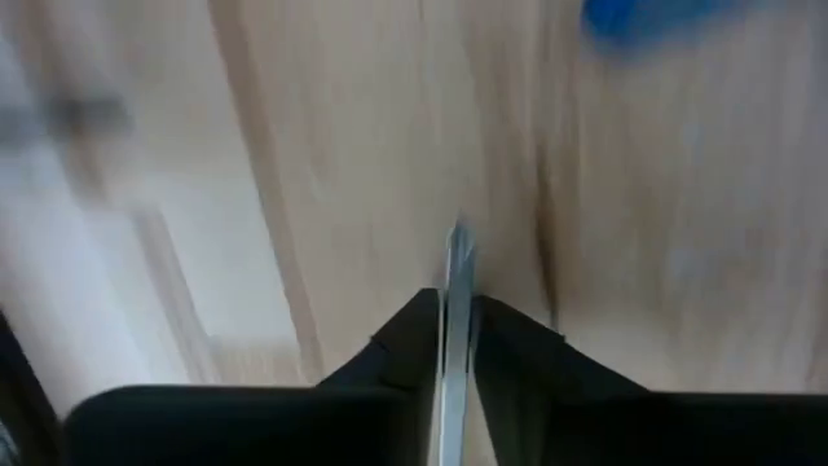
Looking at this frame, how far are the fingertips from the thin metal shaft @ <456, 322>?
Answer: 0.3 cm
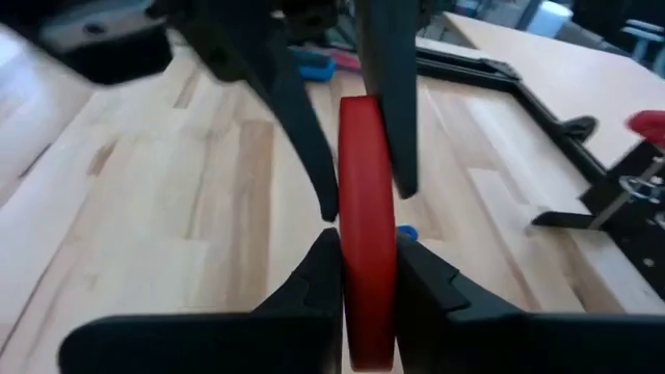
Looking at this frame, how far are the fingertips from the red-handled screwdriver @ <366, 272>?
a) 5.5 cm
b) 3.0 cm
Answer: b) 3.0 cm
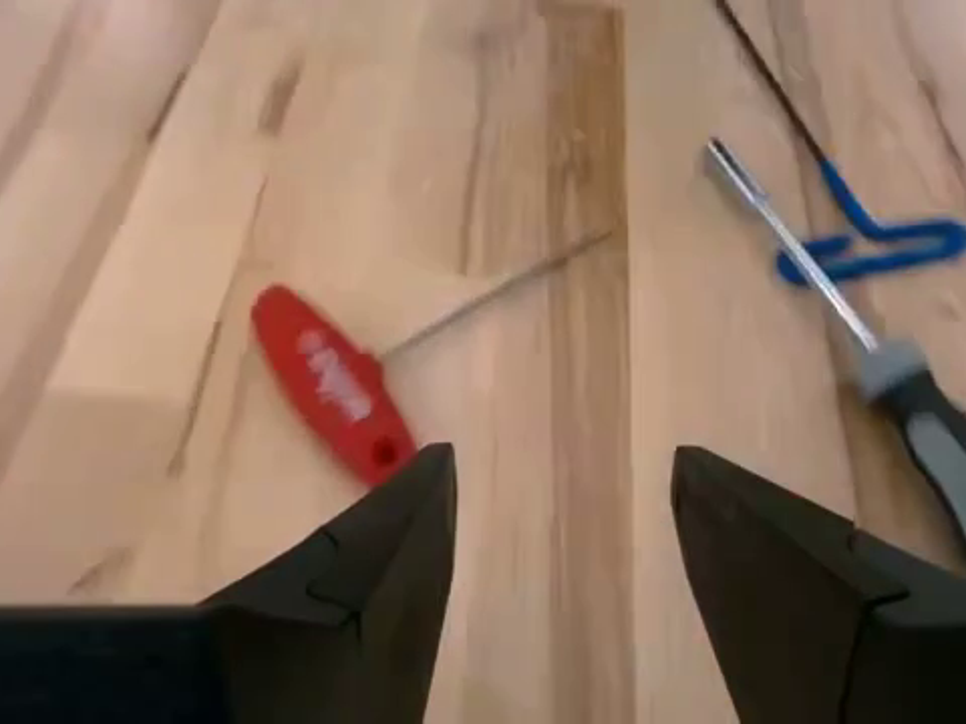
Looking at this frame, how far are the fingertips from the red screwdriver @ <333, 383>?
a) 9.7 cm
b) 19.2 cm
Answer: a) 9.7 cm
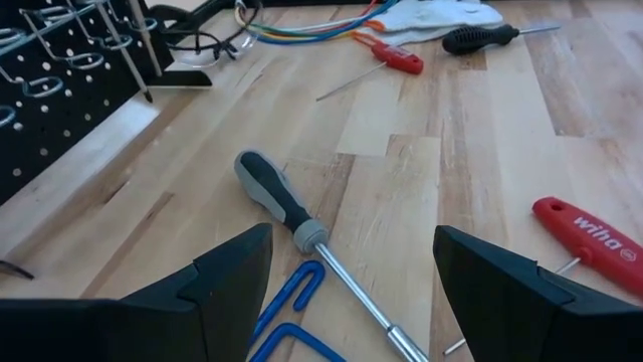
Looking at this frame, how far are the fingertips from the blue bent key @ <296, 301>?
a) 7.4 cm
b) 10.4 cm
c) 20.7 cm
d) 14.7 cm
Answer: b) 10.4 cm
